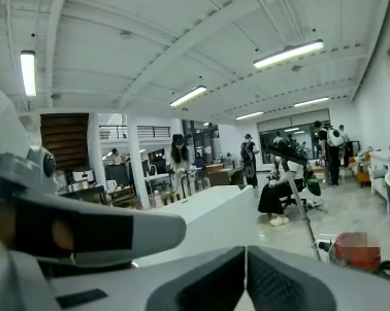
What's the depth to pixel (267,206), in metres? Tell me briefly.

The range from the camera to pixel (267,206) is 1.922 metres.

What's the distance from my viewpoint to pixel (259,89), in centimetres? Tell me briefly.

The distance from the camera to pixel (259,89) is 411.7 centimetres.

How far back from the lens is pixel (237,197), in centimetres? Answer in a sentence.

From the viewpoint of this photo, pixel (237,197) is 171.3 centimetres away.

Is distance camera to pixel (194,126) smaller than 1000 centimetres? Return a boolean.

True

